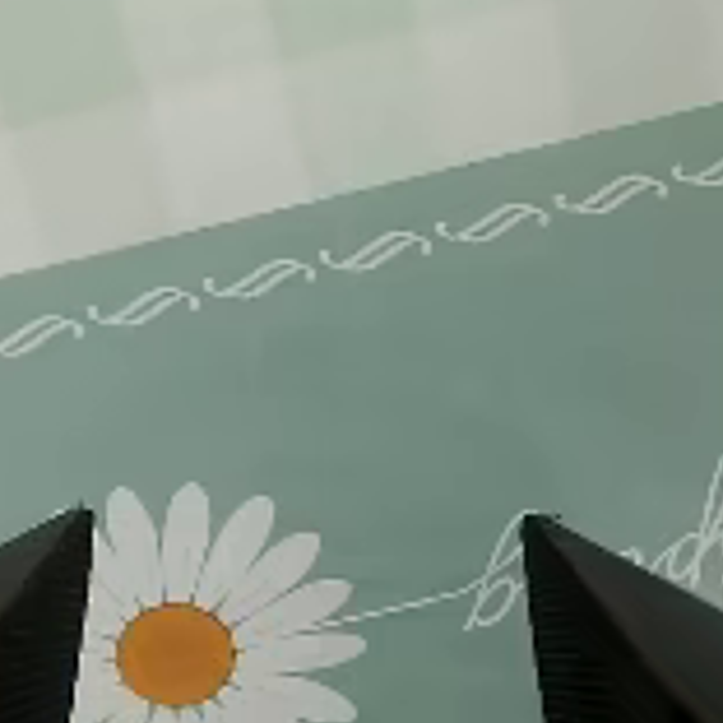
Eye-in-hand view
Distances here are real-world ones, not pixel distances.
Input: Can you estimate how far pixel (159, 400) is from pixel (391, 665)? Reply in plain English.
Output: 0.116 m or so.
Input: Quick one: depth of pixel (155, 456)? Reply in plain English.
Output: Maybe 0.336 m.
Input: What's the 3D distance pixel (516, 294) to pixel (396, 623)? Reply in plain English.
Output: roughly 0.113 m
